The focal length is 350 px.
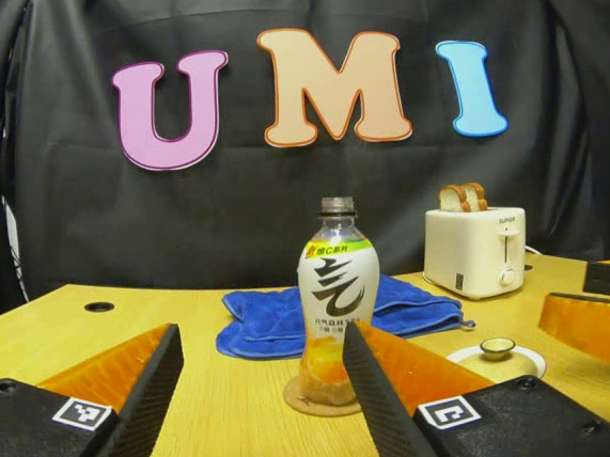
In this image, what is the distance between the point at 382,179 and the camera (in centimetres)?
76.8

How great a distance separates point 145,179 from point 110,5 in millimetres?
586

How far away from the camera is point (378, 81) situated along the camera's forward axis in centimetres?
72.1

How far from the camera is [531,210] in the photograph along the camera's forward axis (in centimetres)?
76.7

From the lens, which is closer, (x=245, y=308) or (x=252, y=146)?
(x=245, y=308)

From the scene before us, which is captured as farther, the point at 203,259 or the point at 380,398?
the point at 203,259

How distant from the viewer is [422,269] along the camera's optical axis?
796 mm

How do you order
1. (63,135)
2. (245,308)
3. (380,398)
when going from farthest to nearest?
(63,135) > (245,308) > (380,398)

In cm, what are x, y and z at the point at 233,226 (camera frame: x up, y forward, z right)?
(0.2, 74.9, -15.9)

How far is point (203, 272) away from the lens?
756mm

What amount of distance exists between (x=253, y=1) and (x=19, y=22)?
0.69 m

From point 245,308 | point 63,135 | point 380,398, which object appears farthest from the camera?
point 63,135

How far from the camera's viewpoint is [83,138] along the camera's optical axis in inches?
26.07

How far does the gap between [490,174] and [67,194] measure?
105.2cm

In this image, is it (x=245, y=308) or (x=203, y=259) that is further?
(x=203, y=259)

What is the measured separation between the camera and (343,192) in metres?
0.76

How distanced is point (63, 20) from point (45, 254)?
0.73 metres

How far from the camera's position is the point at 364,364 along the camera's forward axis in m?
0.12

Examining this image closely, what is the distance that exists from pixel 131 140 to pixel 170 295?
0.41 m

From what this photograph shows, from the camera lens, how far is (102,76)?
0.66 m

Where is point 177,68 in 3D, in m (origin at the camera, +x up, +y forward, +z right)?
(0.425, 0.683, -0.298)

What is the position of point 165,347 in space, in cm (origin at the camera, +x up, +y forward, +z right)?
(-5.6, 12.1, -5.3)

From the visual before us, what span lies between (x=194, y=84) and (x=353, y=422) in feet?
2.54
